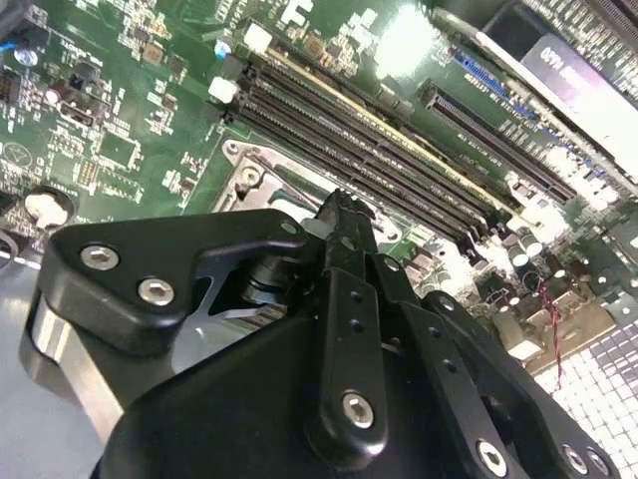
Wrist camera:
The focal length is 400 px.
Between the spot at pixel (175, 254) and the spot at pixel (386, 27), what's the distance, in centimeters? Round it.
12 cm
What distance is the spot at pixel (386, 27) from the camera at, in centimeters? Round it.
15 cm
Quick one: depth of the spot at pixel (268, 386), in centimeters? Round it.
7 cm
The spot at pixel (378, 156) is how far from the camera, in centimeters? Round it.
18 cm
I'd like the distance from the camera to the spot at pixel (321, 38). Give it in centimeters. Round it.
15 cm
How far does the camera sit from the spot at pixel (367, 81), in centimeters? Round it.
16 cm
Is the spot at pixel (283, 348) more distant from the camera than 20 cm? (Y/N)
N
